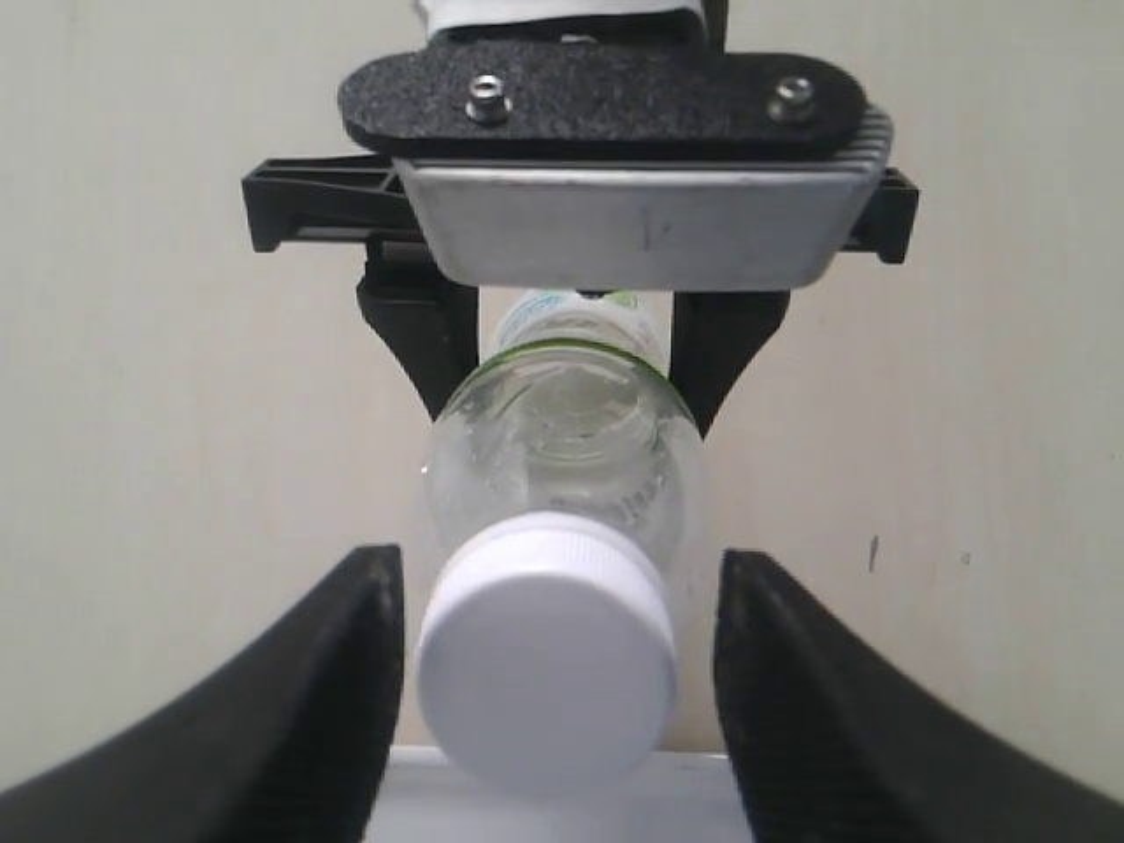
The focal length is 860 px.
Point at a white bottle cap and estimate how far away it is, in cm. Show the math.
Position in the image: (548, 640)
Edges: (546, 513), (546, 794)
Apparent size = 794 − 513 = 281 px
Real size ≈ 3.8 cm
Depth = focal length × real size ÷ apparent size = 860 × 3.8 ÷ 281 = 11.6 cm
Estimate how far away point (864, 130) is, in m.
0.128
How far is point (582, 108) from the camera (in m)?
0.131
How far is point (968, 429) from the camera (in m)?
0.338
